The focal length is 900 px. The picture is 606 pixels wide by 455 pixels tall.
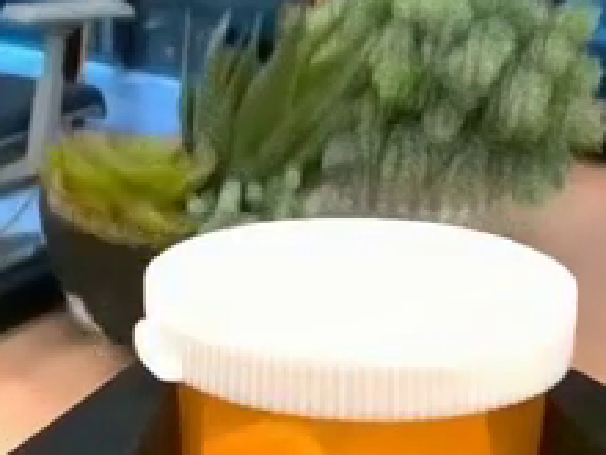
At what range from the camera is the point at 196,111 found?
34.6 centimetres

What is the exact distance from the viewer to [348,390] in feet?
0.253

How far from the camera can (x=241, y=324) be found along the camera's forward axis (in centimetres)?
8.1

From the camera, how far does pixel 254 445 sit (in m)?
0.081

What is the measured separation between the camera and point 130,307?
32.1 centimetres

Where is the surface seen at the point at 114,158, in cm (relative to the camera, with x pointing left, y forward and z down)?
(7.0, 32.5, -2.5)

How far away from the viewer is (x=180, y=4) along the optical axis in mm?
3611

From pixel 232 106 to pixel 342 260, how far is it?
248 millimetres

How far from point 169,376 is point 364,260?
2.5 centimetres

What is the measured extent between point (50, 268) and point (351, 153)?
0.451 ft

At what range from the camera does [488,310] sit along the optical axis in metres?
0.085

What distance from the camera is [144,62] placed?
3.823m

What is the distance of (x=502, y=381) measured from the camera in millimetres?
80

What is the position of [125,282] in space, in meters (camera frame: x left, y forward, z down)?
(0.064, 0.316, 0.020)

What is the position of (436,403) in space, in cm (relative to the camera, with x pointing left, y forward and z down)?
(-1.1, 7.8, 1.5)

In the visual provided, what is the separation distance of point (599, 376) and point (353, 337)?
0.303m
